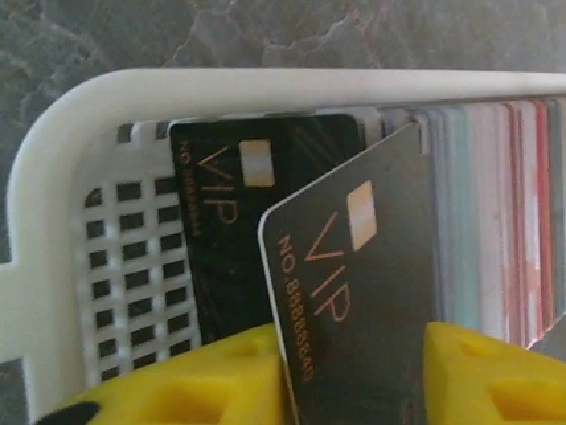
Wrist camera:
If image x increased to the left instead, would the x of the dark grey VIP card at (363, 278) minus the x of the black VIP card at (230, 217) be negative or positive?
negative

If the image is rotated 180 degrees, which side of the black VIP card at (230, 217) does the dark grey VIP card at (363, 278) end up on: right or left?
left

